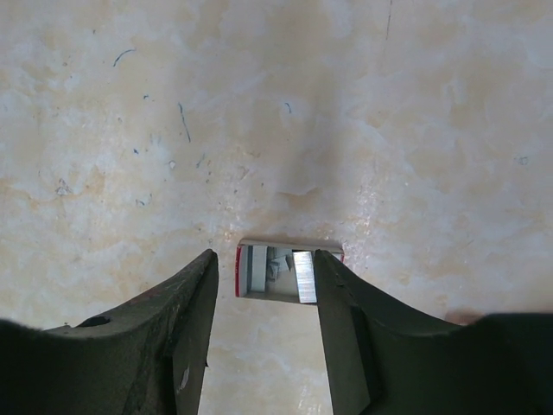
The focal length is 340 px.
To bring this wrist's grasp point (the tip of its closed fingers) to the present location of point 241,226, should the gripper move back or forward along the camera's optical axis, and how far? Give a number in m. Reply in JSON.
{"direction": "forward", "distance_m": 0.074}

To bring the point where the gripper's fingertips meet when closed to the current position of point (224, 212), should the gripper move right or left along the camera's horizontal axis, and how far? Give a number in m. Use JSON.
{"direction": "left", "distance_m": 0.031}

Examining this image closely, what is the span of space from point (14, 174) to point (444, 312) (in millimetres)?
309

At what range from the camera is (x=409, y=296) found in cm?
22.0

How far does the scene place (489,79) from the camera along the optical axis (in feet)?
0.616

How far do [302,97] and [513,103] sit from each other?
11.9 centimetres

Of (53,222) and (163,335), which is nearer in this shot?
(163,335)

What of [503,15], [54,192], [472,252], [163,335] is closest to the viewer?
[163,335]

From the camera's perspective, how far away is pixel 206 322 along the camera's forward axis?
0.395 feet

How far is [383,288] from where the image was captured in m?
0.222

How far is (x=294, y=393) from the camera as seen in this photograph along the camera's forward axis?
24.7cm

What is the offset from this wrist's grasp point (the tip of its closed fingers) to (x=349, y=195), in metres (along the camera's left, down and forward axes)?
(-0.049, -0.029, 0.062)

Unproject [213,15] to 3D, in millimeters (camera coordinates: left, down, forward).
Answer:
(37, -114, 197)

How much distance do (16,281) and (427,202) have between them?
0.982ft

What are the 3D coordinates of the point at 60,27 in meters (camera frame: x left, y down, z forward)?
(0.134, -0.114, 0.209)

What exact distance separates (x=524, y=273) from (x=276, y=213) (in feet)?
0.523

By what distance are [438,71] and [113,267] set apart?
0.807ft

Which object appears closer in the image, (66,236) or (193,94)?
(193,94)

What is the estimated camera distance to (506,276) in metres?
0.210

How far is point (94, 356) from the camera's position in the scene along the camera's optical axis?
0.046m

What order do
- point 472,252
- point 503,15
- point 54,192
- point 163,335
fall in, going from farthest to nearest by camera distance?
1. point 54,192
2. point 472,252
3. point 503,15
4. point 163,335

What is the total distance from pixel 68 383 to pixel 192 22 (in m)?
0.206

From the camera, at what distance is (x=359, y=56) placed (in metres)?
0.193

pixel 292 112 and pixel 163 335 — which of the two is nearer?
pixel 163 335

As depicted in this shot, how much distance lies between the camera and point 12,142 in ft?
0.753

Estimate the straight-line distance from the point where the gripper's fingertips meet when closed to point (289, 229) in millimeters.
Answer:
73

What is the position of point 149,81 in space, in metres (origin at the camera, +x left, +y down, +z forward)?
(0.079, -0.080, 0.210)
